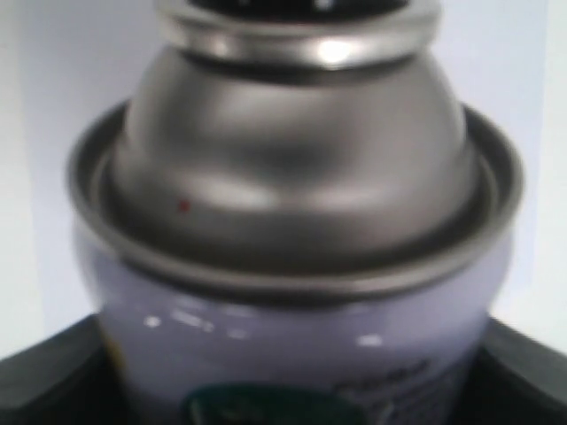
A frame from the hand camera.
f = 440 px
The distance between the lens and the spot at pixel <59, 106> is 16.5 cm.
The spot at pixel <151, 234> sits 17.6 cm from the camera.
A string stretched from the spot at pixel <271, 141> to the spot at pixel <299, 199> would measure 2.7 cm.
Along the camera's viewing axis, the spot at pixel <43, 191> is 16.9 cm out.
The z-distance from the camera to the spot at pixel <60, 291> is 17.7 cm.
